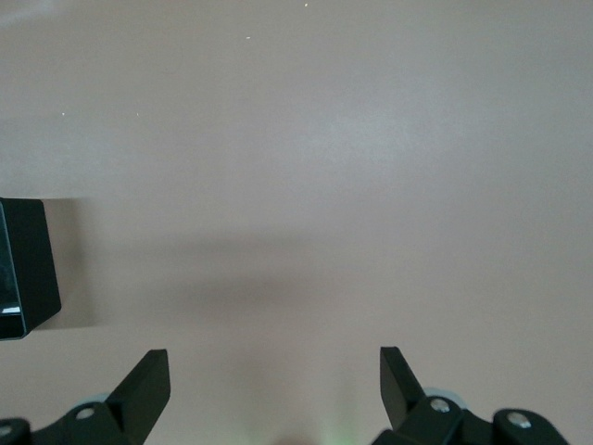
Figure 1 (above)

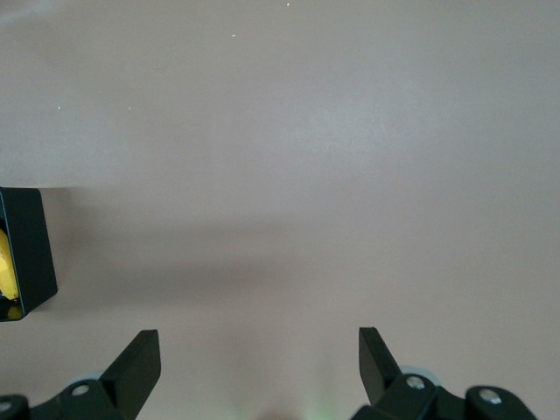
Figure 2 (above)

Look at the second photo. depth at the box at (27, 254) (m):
0.610
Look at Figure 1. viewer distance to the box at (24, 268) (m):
0.598
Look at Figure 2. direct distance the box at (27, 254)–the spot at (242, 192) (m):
0.406
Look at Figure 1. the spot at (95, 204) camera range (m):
0.672
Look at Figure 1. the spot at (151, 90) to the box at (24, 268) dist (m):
0.376
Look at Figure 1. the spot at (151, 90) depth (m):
0.642
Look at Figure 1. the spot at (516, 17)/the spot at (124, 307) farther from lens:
spot at (124, 307)
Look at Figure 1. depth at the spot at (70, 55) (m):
0.639
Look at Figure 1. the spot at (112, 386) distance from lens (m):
0.719
